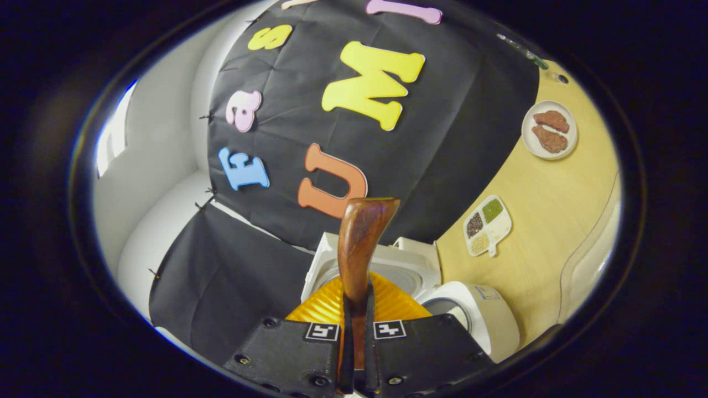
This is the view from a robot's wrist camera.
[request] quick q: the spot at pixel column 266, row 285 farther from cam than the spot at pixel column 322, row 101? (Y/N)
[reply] Y
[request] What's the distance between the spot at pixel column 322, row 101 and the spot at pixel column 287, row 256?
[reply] 77.1 centimeters
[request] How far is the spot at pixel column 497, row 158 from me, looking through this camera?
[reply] 46.6 centimeters
